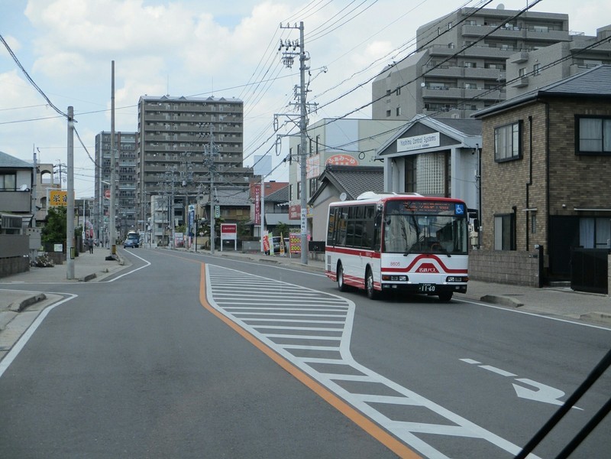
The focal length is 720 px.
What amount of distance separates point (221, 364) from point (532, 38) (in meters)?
72.7

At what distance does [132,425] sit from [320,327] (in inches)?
296

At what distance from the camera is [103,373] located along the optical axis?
9.23m

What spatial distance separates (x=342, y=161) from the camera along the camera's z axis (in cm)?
6606

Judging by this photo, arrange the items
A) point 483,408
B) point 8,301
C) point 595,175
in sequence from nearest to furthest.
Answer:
point 483,408
point 8,301
point 595,175

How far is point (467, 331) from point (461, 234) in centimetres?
736

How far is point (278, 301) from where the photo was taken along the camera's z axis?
65.4 feet

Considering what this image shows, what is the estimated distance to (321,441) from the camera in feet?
19.9

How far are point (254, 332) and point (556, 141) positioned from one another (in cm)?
1708

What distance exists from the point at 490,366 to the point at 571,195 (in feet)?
59.0

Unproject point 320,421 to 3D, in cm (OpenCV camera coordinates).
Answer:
(14, 179, 677)

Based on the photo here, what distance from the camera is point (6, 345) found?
11.7 meters

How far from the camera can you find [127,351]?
36.1 feet

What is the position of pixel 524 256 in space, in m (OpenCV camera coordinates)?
(7.70, 0.95, 25.42)

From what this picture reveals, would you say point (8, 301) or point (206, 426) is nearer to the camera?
point (206, 426)

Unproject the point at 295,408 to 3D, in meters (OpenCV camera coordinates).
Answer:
(-0.10, 1.80, 7.27)

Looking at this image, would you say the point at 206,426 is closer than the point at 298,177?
Yes

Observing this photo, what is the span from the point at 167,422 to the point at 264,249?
2485 inches

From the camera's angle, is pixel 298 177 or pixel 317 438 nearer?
pixel 317 438

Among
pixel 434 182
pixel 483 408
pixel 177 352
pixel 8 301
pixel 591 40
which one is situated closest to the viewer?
pixel 483 408

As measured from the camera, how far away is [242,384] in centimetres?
848

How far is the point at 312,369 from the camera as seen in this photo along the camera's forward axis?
950 centimetres

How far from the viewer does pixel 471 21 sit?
72312 millimetres
